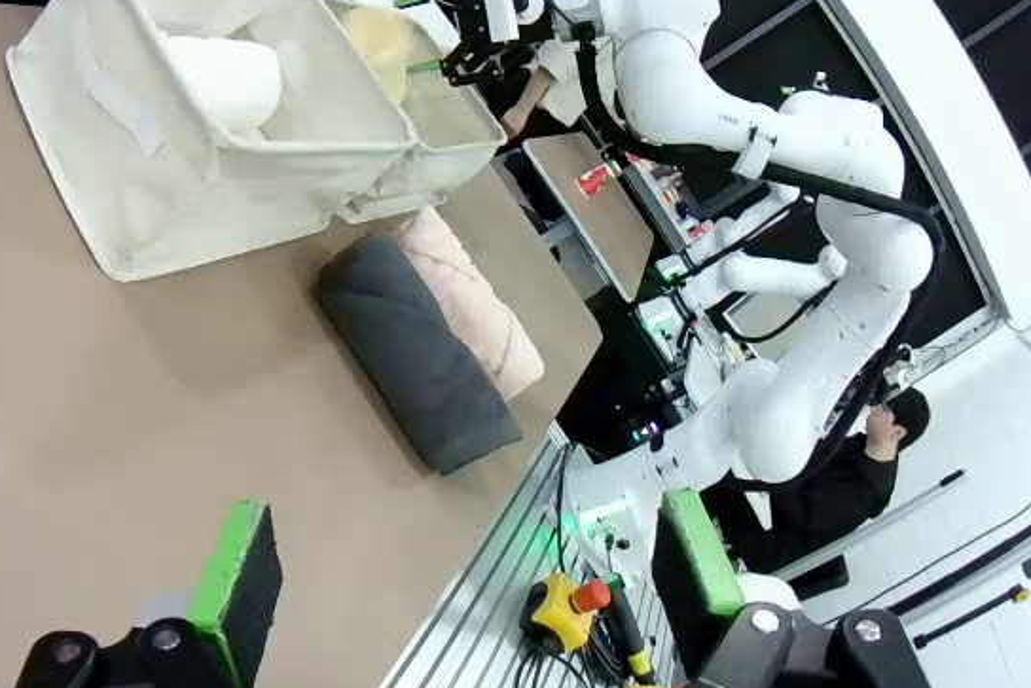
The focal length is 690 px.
The real width of the dark grey towel @ (431, 380) is roughly 7.7 cm.
The depth of the dark grey towel @ (431, 380) is 55.3 cm.
Based on the photo, the length of the dark grey towel @ (431, 380) is estimated at 20.4 cm.
